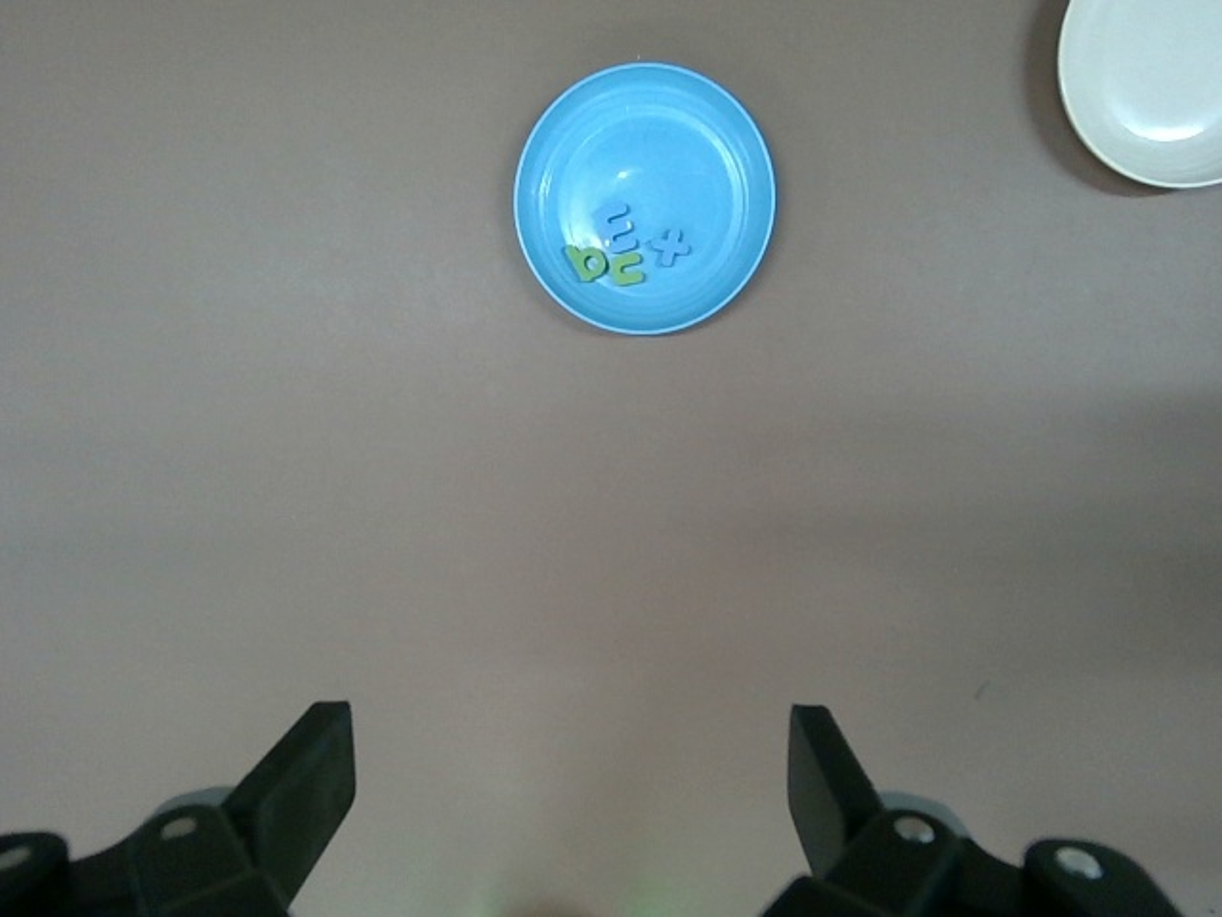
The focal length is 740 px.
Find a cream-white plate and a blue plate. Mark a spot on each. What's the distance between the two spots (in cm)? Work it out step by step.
Cream-white plate: at (1138, 62), depth ≈ 54.8 cm
Blue plate: at (646, 182), depth ≈ 57.9 cm
Offset across the image ≈ 37.4 cm
Depth offset = 57.9 - 54.8 = 3.1 cm
Straight-line distance = √(offset across the image² + depth offset²) = √(37.4² + 3.1²) = 37.5 cm
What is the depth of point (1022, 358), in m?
0.596
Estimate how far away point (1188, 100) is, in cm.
55.1
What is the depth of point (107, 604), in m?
0.667
